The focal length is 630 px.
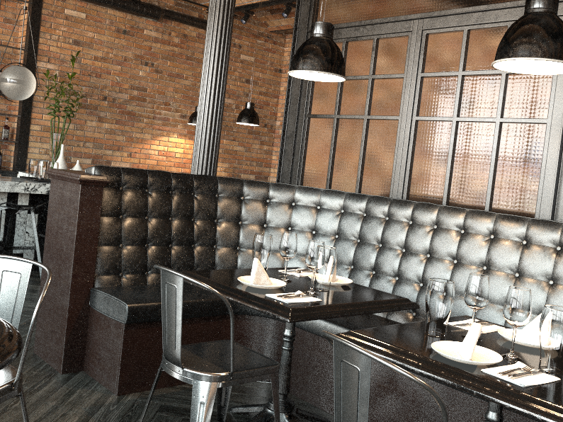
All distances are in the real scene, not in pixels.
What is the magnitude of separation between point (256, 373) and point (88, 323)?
1.42 meters

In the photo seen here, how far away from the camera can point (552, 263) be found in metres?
3.15

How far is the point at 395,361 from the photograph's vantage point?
6.93ft

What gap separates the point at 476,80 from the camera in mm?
4034

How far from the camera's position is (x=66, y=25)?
7920mm

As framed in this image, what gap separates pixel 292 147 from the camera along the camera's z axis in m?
5.29

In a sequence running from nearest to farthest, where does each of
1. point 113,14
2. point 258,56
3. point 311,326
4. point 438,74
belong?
point 311,326 → point 438,74 → point 113,14 → point 258,56

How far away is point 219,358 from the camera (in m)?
2.77

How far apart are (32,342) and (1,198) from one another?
2.38 m

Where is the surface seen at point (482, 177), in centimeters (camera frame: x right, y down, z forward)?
(127, -21, 398)

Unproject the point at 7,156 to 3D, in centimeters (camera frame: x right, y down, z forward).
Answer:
(-352, -70, 801)

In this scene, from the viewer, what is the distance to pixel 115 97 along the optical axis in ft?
27.9

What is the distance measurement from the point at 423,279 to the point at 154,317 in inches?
60.7

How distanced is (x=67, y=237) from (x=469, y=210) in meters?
2.31

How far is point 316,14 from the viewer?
5140 mm

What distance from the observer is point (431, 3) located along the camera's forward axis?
4.30 metres

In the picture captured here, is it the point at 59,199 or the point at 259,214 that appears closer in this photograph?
the point at 59,199

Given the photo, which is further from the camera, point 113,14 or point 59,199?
point 113,14

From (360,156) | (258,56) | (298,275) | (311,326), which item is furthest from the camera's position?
(258,56)

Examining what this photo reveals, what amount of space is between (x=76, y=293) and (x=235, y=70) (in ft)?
22.1

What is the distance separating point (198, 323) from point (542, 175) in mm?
2191

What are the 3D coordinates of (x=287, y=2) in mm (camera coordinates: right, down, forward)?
(82, -2666, 7939)

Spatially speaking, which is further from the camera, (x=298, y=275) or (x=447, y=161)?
(x=447, y=161)
